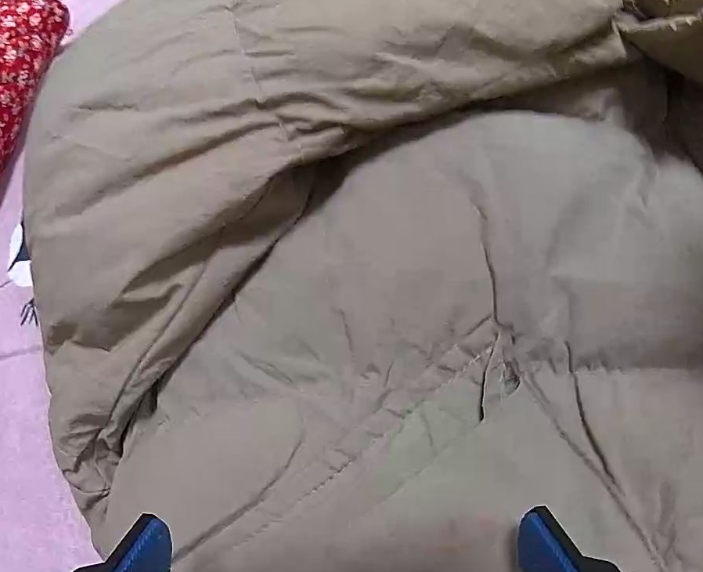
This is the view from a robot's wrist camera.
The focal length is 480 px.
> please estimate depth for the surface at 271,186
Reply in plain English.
Looking through the camera, the surface at 271,186 is about 16.8 centimetres away.
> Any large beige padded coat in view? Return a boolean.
true
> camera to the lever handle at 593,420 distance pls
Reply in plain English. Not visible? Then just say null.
null
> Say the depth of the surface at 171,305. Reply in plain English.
Looking through the camera, the surface at 171,305 is about 16.5 centimetres away.
